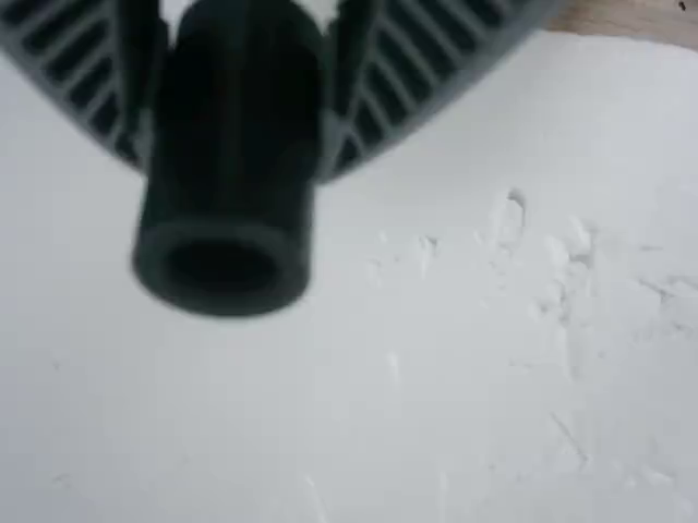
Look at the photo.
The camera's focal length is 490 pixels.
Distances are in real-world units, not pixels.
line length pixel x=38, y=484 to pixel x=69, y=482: 1.3cm
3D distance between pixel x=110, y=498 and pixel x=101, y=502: 0.4cm
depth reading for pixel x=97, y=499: 22.6cm
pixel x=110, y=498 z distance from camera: 22.7cm
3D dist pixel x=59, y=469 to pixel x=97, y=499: 2.2cm
